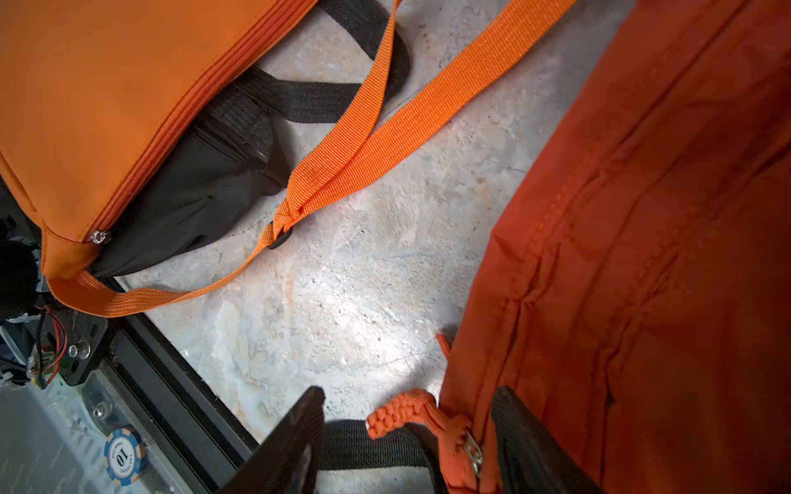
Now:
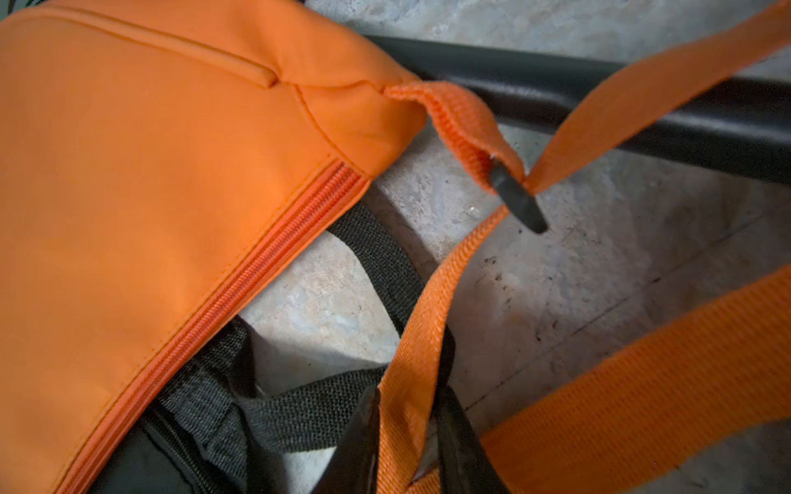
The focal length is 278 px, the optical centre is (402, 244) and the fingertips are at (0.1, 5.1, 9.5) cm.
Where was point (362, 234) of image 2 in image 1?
[347, 9]
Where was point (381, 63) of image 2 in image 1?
out of view
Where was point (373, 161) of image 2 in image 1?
out of view
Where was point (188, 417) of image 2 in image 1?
[229, 119]
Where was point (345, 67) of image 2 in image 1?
out of view
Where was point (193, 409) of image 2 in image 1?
[233, 115]
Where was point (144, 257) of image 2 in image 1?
out of view
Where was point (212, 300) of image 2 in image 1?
[252, 32]
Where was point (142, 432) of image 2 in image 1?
[196, 135]
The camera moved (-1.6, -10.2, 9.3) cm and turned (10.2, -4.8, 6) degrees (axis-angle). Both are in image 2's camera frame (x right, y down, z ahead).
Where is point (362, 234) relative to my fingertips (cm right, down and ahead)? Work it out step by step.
In image 1: (347, 9)
Lens distortion: small, but non-square pixels can throw off triangulation
Depth by eye ≈ 10.7 cm
Right of the camera = (x - centre x) × depth / focal length = (362 - 402) × 10.7 / 278 = -1.5 cm
Down from the camera = (y - centre y) × depth / focal length = (234 - 244) × 10.7 / 278 = -0.4 cm
Offset = (right, down, depth) - fingertips = (-1.5, -0.4, 10.7) - (0.1, 5.1, 9.5) = (-1.6, -5.5, 1.2) cm
Would the fingertips close on that exact spot? no
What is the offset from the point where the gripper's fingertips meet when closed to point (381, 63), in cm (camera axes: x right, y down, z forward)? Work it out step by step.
In image 1: out of view, so can't triangulate
Depth by eye ≈ 8.2 cm
Right of the camera ≈ -0.6 cm
Down from the camera ≈ -5.0 cm
Offset = (right, down, depth) - fingertips = (-0.6, -5.0, 8.2) - (0.1, 5.1, 9.5) = (-0.7, -10.1, -1.3) cm
Would the fingertips close on that exact spot? no
